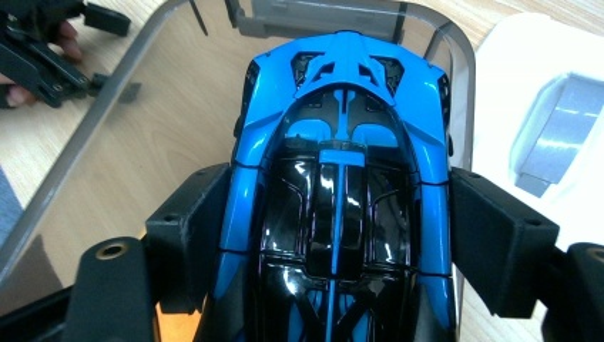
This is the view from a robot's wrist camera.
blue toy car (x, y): [342, 163]
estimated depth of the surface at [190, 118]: 29.3cm.
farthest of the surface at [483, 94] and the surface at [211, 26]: The surface at [483, 94].
